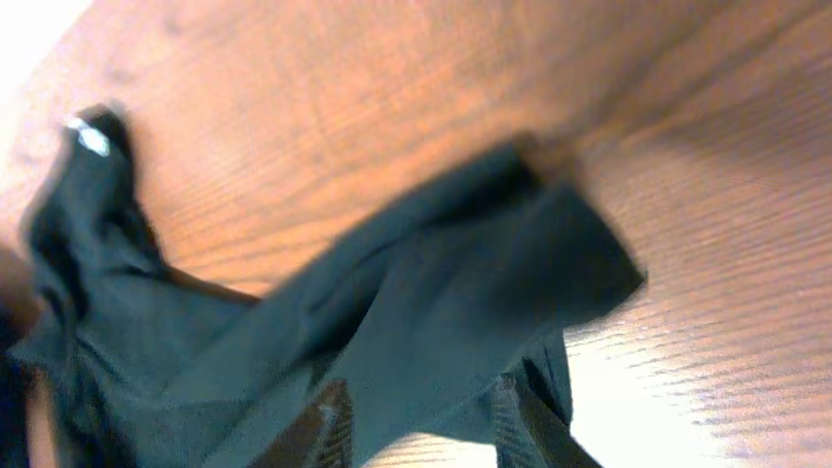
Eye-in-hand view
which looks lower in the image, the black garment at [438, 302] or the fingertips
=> the fingertips
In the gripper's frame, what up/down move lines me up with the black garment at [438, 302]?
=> down by 5.3cm
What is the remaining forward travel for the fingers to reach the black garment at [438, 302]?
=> 13.1cm
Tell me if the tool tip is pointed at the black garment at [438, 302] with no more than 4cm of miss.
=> no
